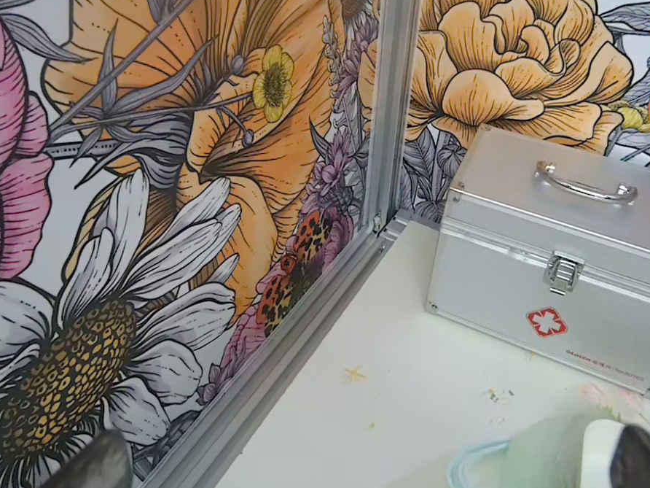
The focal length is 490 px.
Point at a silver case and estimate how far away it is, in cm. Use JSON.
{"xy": [637, 308], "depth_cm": 45.6}
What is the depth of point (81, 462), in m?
0.082
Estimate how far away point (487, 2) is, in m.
0.564
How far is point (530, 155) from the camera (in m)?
0.550
